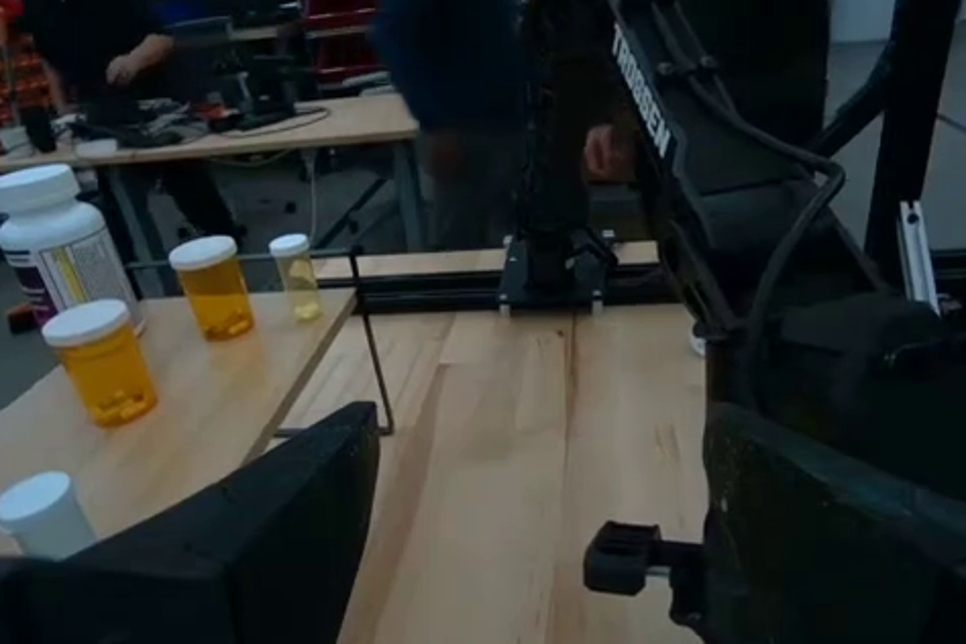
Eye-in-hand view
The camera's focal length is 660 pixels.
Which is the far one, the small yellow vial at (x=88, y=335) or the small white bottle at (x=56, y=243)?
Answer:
small white bottle
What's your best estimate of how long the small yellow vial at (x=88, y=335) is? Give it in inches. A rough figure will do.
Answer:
3
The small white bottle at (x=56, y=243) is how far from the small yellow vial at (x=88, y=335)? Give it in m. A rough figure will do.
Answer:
0.11
